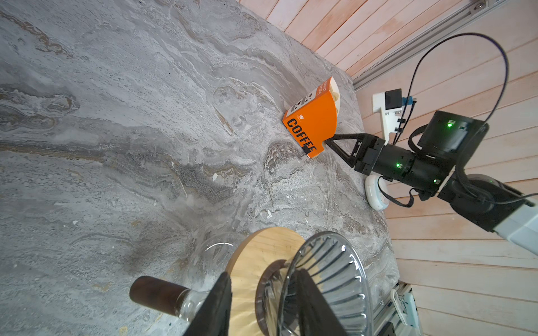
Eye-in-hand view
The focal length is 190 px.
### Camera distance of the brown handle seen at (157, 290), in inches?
6.5 inches

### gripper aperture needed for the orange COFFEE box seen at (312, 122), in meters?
0.114 meters

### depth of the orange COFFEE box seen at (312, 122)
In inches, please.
15.3 inches

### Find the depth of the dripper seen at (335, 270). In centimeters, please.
17.4 centimeters

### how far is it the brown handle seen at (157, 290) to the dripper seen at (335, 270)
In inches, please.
6.3 inches

